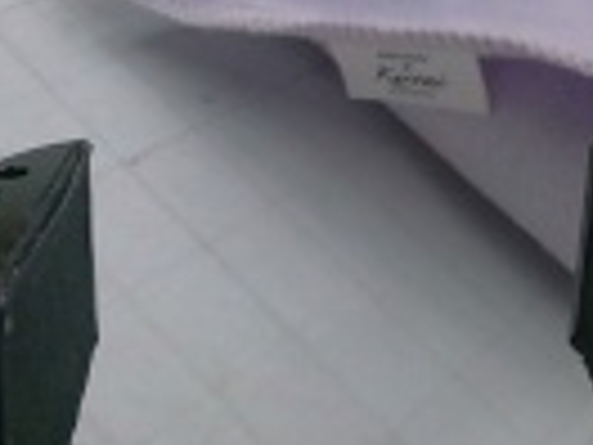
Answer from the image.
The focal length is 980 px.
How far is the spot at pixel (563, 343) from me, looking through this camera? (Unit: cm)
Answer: 19.1 cm.
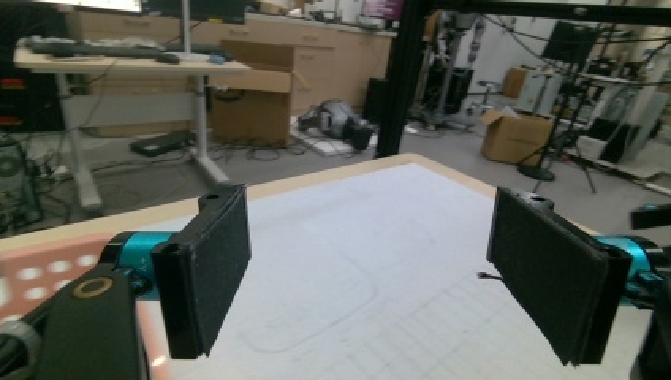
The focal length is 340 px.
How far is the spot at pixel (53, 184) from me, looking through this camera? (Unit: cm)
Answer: 161.5 cm.
